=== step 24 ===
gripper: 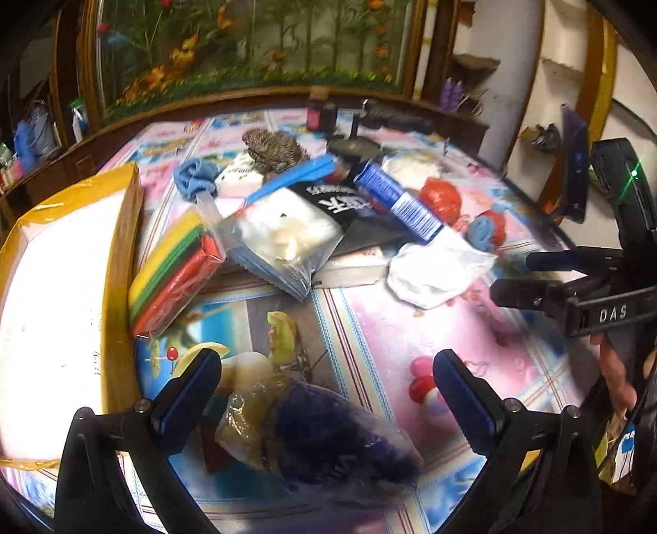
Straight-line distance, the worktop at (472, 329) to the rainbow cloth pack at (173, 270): 0.202 m.
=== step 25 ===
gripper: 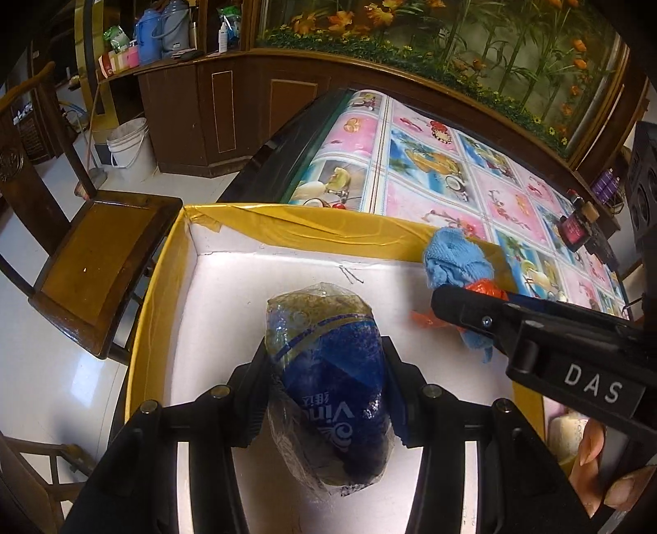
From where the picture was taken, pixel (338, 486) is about 0.075 m away.
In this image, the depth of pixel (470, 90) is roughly 0.790 m.
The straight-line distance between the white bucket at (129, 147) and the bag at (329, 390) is 1.710 m.
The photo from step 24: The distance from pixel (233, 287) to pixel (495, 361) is 0.197 m.
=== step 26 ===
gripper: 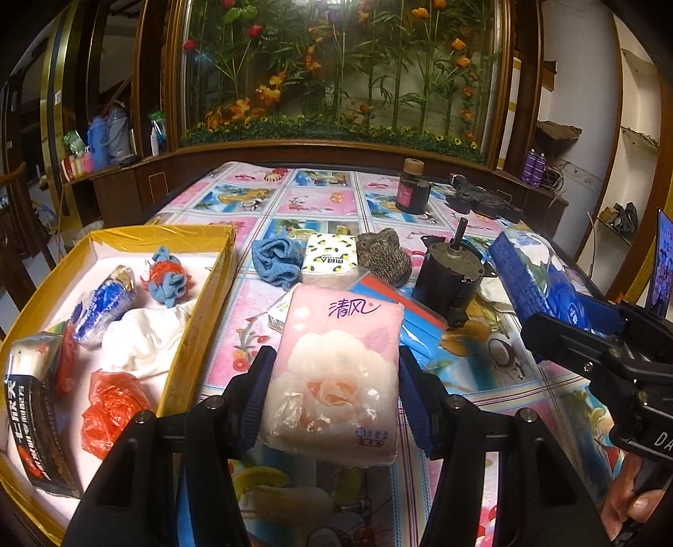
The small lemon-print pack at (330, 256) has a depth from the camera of 0.253 m.
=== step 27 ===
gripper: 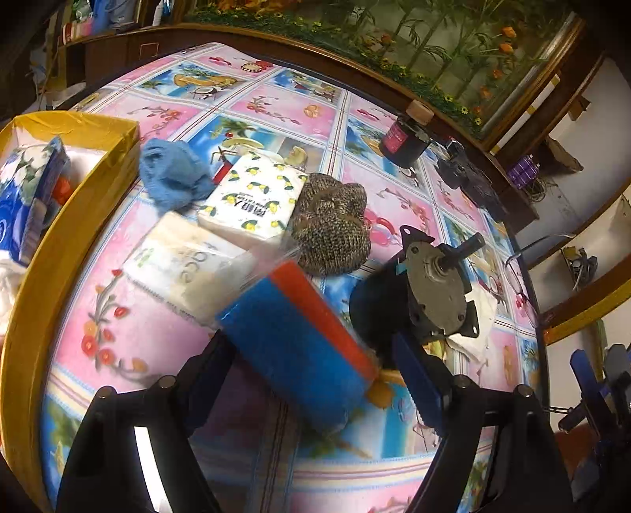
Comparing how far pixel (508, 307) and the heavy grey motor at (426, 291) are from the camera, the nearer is the heavy grey motor at (426, 291).
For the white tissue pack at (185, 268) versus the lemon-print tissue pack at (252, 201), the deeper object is the lemon-print tissue pack.
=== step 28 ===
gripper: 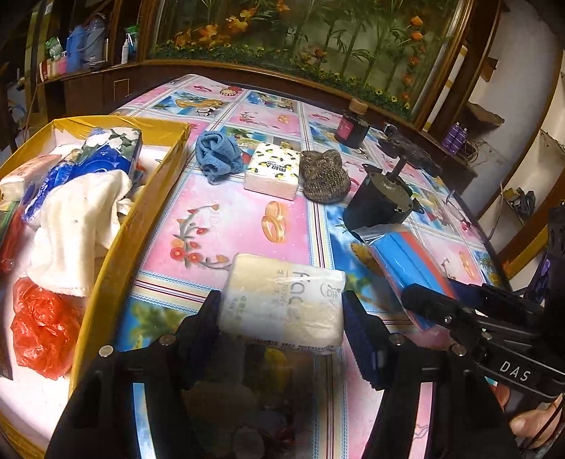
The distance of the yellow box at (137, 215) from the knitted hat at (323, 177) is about 0.171 m.
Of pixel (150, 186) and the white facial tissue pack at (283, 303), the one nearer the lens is the white facial tissue pack at (283, 303).
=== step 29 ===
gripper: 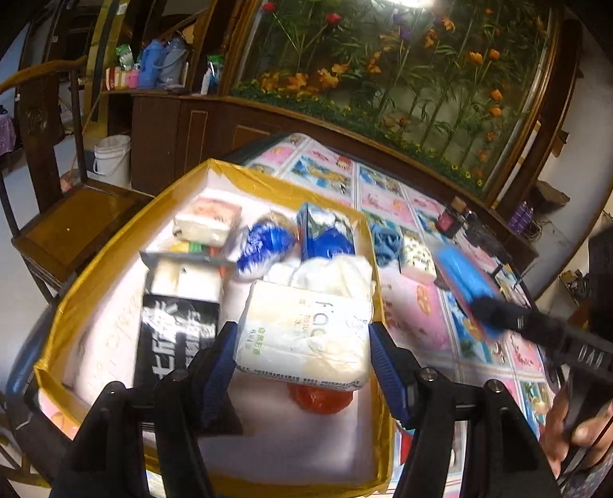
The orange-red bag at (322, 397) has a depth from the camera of 0.133 m.
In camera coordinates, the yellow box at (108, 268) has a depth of 0.148 m.
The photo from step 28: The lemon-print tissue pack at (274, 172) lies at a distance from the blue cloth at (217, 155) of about 0.060 m.
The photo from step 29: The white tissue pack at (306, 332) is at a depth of 0.109 m.
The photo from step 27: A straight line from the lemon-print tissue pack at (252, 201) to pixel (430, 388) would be 0.134 m long.
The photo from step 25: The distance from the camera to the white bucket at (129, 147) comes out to 1.014 m.
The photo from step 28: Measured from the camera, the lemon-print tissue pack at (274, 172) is 0.220 m away.
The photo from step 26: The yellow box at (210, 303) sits 0.188 m from the camera.
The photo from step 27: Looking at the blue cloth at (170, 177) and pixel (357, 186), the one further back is pixel (357, 186).
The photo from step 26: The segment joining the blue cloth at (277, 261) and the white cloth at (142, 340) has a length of 0.140 m.
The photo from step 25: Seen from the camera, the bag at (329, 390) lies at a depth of 0.086 m.
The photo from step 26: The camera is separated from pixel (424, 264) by 0.222 m.
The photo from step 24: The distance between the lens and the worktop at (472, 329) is 0.163 m.
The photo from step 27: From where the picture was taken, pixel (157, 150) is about 0.109 m away.
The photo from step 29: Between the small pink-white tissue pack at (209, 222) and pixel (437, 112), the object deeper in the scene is pixel (437, 112).
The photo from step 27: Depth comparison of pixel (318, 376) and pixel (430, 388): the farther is pixel (318, 376).
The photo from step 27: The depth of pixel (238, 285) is 0.117 m.
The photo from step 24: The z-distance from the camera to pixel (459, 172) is 0.369 m.
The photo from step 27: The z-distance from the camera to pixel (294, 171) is 0.170 m.
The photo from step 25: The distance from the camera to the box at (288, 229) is 0.152 m.
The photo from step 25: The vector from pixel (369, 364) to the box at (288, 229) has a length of 0.096 m.
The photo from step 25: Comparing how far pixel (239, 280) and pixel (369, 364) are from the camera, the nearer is pixel (369, 364).
